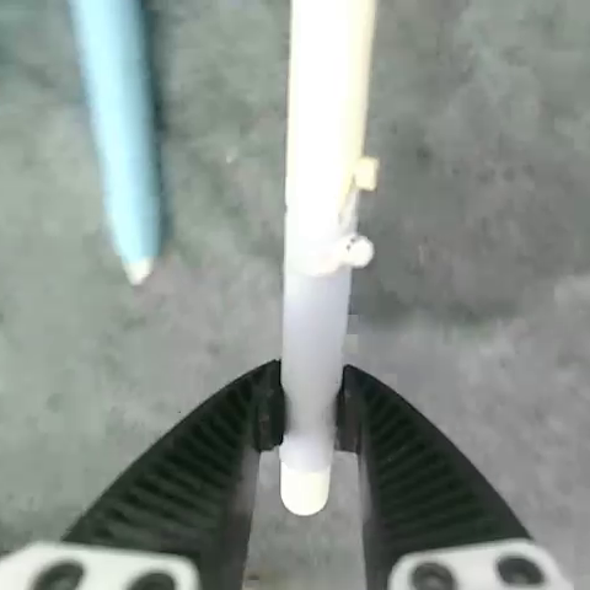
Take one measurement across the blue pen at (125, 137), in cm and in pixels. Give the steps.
Physical span ≈ 1.4 cm
Opposite edges: (95, 143), (153, 133)
Apparent span = √((153 - 95)² + (143 - 133)²) = 59 px
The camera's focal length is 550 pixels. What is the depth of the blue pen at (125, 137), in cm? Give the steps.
Distance from the camera = focal length · physical span / apparent span = 550 · 1.4 / 59 = 13.1 cm
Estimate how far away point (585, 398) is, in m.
0.17
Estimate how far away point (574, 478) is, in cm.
19.0
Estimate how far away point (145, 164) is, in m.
0.14
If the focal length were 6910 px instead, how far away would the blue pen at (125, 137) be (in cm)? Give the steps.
Distance from the camera = focal length · physical span / apparent span = 6910 · 1.4 / 59 = 164.0 cm
